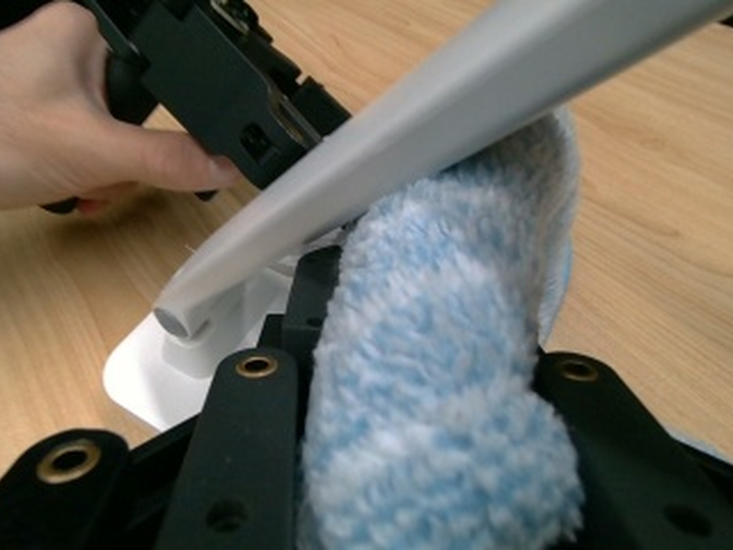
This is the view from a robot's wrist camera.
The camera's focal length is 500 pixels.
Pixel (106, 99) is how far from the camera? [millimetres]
181 mm
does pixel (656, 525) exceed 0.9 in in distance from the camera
Yep
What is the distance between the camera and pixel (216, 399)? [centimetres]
7 cm
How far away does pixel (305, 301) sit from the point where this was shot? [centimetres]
9 cm
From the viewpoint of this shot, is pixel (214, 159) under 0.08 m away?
Nope
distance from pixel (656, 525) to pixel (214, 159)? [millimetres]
165 mm
